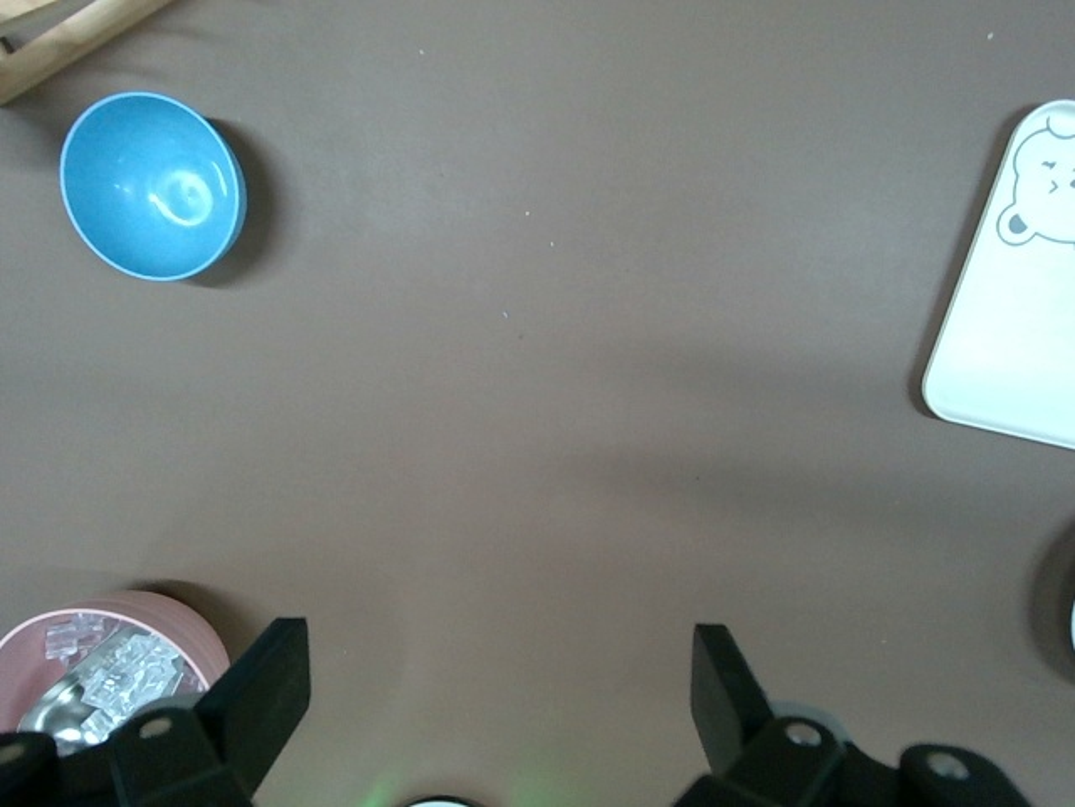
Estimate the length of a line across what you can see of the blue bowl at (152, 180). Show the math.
True span ~ 13.4 cm
Edges: (90, 246), (210, 126)
Span in pixels = sqrt((210 - 90)**2 + (246 - 126)**2) = 170 px
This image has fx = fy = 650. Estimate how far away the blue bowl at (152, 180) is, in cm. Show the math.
Depth = focal length * true span / span in pixels = 650 * 13.4 / 170 = 51.2 cm
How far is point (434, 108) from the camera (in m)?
0.52
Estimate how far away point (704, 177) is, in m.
0.54
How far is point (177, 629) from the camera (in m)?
0.55
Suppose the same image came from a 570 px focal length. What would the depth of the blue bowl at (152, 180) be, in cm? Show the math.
Depth = focal length * true span / span in pixels = 570 * 13.4 / 170 = 44.9 cm
